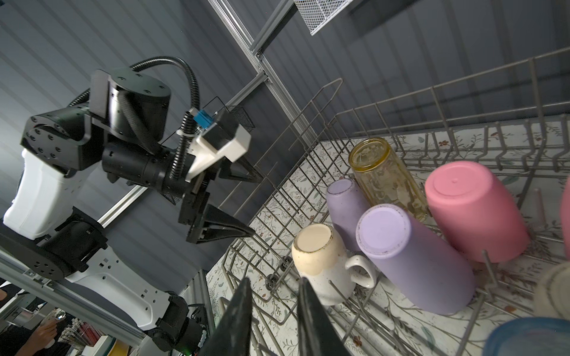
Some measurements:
When the lilac cup seen at 422,265 is the comparison point, does the mug seen at 323,263 sit closer to the camera or farther from it?
Farther
Someone wants to drag the lilac cup seen at 422,265 to the mug seen at 323,263. Do they drag it right or left in the picture?
Left
Up or down in the image: which way must the dish rack seen at 497,138 move to reach the lilac cup seen at 422,265?
Down
Is the lilac cup seen at 422,265 less than 0.1 m wide?
Yep
The dish rack seen at 497,138 stays put; if you carried the mug seen at 323,263 there, would you move it right or left across the image?
Right
If the robot picked up the handle seen at 357,260 and carried it to the lilac cup seen at 422,265, would that object end up farther from the camera or closer to it than where it started?
Closer
Picture-wise, does getting the dish rack seen at 497,138 to the handle seen at 357,260 require moving it down or up?
Down
